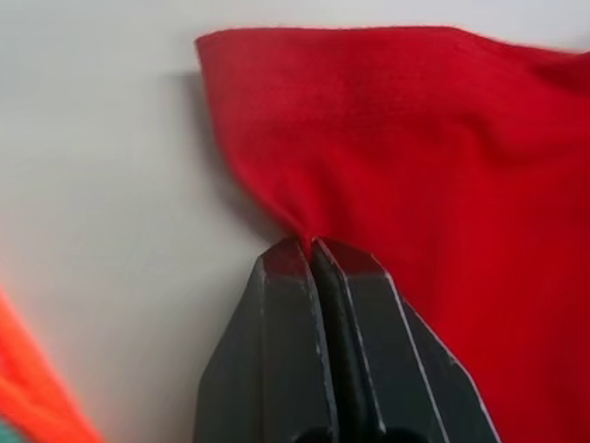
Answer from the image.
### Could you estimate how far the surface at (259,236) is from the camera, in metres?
Around 0.102 m.

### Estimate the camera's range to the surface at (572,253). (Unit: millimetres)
The depth is 116 mm.

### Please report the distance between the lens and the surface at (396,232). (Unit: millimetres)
The camera is 104 mm from the surface at (396,232).

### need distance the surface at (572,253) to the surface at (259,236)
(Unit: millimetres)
It comes to 64 mm.

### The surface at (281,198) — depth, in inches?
That's 3.9 in.

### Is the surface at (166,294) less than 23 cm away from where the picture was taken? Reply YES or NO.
YES.

